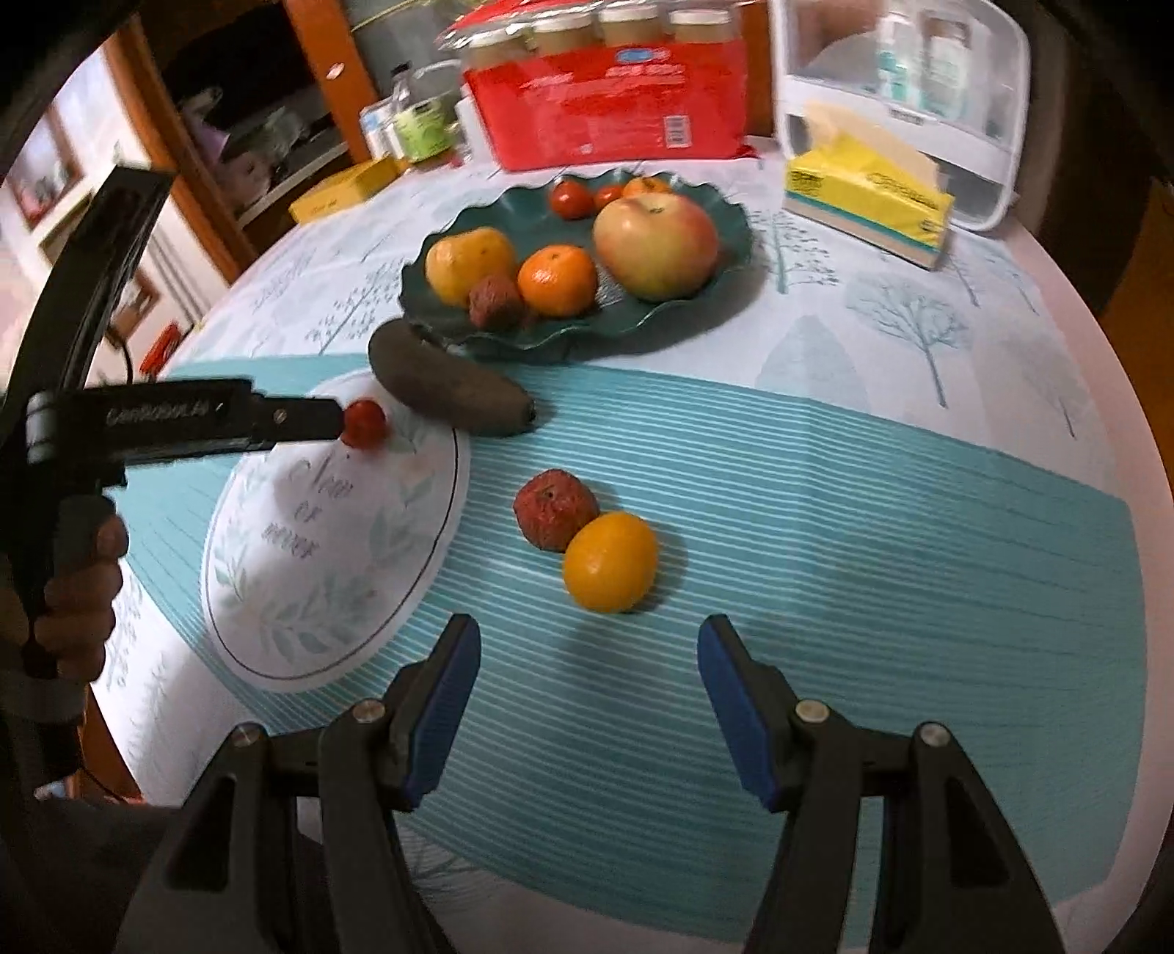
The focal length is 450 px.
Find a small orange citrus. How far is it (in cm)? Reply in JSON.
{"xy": [556, 279], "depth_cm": 21.9}
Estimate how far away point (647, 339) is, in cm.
23.1
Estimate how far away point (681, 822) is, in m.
0.121
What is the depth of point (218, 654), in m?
0.180
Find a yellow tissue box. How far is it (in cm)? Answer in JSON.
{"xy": [356, 183], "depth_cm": 48.3}
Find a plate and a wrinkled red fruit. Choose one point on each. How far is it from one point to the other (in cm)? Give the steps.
Plate: pixel (523, 213), depth ≈ 31.9 cm
Wrinkled red fruit: pixel (556, 505), depth ≈ 16.1 cm
Offset in the image plane ≈ 25.0 cm
Depth offset = 31.9 − 16.1 = 15.8 cm
Total distance = √(offset in the image plane² + depth offset²) = √(25.0² + 15.8²) = 29.6 cm
